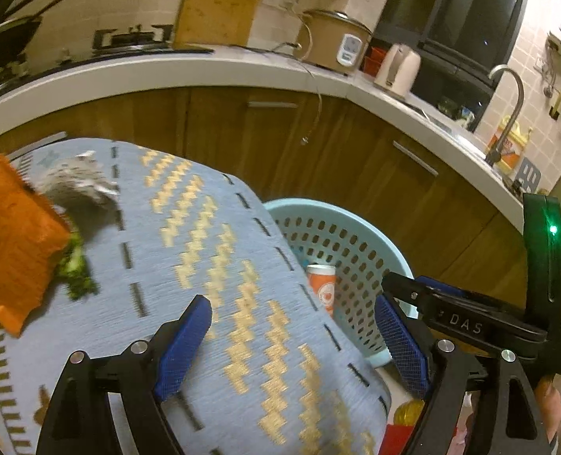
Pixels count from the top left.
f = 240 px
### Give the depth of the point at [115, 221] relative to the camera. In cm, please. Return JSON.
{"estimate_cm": 17.8}

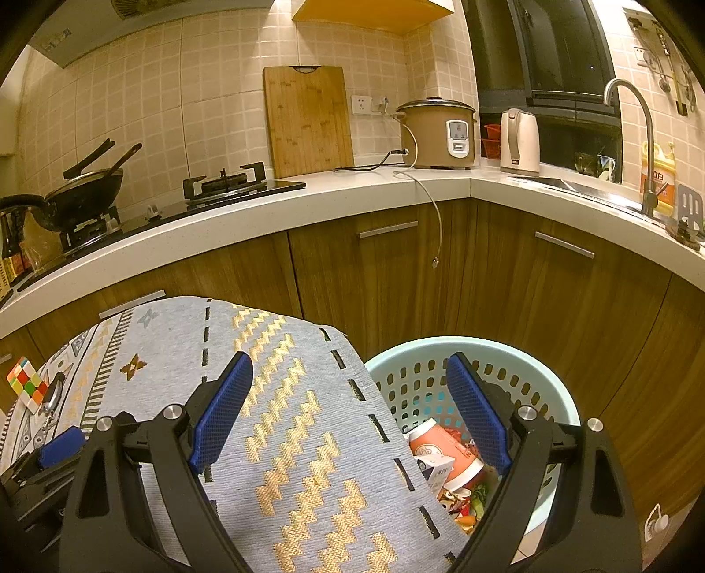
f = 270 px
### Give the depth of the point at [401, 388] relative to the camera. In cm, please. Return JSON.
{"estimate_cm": 34.4}

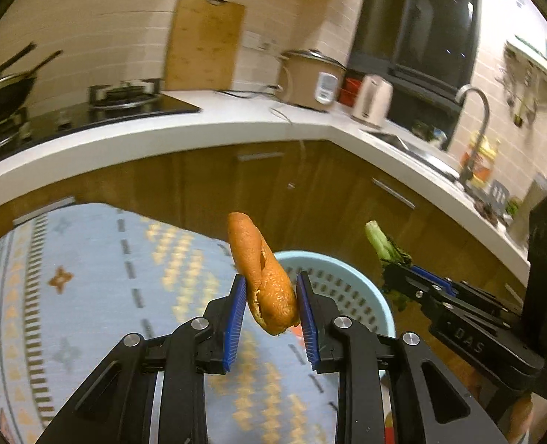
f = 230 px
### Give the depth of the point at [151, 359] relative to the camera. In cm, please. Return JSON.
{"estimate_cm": 5.8}

